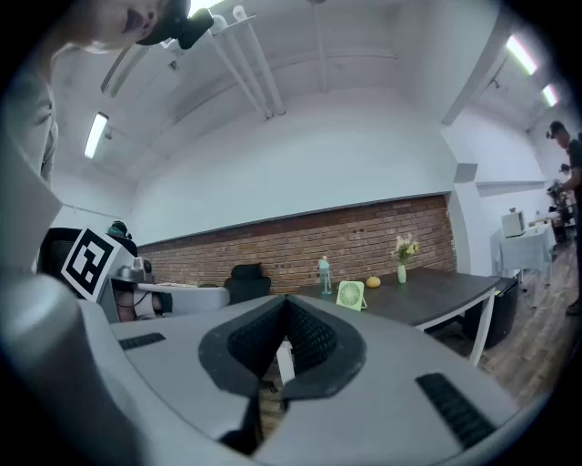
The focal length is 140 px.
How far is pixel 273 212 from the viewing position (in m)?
1.299

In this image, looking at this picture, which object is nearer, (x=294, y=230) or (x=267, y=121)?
(x=294, y=230)

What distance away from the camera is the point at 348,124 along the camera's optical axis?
1234 millimetres

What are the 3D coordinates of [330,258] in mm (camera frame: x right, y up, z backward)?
(396, -267, -1240)

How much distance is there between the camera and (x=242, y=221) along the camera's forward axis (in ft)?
4.512

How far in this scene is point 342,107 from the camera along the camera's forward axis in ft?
4.211

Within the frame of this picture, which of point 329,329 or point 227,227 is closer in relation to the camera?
point 329,329

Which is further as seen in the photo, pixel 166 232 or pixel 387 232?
pixel 166 232

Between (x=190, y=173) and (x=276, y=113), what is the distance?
151.4 cm

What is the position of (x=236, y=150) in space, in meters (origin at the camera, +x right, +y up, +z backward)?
(-0.652, 1.002, -1.546)

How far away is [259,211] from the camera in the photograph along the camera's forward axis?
1.338 metres

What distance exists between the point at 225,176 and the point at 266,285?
1327 millimetres

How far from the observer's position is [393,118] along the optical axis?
3.620 feet

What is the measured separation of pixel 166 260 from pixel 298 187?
241.1 centimetres

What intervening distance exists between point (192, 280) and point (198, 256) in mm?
382

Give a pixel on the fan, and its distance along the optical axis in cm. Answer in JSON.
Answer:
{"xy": [350, 294], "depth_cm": 60.2}

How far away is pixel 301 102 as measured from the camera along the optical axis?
1435 mm

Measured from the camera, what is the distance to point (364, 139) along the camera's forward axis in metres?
1.168
